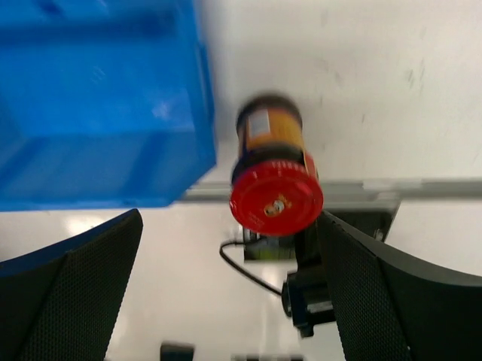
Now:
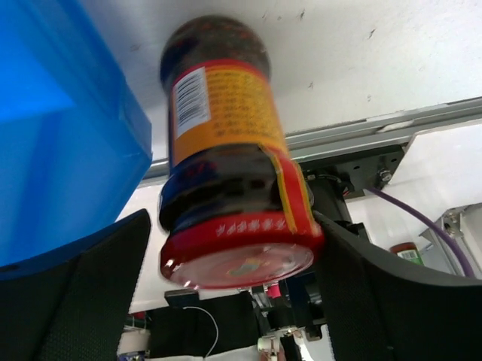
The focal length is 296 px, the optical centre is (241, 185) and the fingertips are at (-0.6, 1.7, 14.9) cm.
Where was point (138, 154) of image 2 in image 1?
[211, 154]
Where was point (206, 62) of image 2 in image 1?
[268, 107]
